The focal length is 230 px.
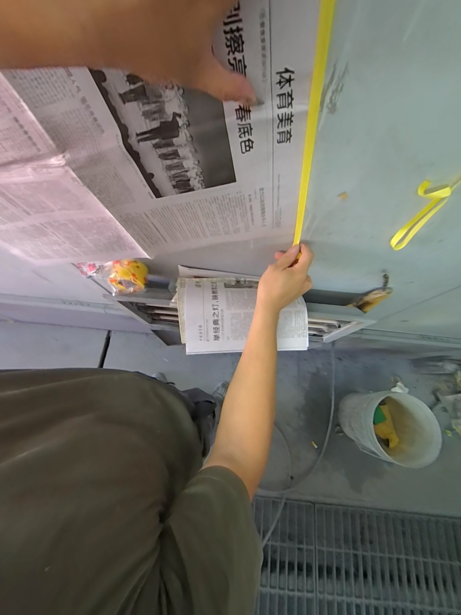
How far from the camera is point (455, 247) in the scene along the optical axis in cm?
39.2

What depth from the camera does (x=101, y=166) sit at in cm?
26.4

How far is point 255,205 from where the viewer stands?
0.339 meters

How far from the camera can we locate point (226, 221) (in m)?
0.367

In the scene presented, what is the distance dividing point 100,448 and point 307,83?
386 millimetres

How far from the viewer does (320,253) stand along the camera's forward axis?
0.457 metres

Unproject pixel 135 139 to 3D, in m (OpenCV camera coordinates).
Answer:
(-0.102, -0.180, 0.245)

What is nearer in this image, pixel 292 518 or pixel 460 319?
pixel 460 319

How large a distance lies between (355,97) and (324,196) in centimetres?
11.4

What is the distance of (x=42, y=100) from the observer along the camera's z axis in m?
0.219

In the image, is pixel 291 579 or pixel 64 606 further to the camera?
pixel 291 579

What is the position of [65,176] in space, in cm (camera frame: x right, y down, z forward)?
(-20.0, -15.9, 27.6)

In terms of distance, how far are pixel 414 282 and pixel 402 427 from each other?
91.9 cm

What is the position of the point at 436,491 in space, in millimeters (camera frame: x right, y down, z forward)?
(1046, 934, 1154)

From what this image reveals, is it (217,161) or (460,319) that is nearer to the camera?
(217,161)

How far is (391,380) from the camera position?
52.97 inches

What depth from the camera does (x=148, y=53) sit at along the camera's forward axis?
0.547ft

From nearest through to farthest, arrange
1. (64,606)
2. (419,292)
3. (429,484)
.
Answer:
(64,606) → (419,292) → (429,484)

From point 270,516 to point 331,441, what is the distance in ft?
1.678

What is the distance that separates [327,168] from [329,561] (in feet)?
6.108

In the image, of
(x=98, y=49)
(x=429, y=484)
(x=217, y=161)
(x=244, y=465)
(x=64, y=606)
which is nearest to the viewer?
(x=64, y=606)

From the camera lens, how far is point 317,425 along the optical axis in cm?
129.1

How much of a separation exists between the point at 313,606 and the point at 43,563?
1890mm
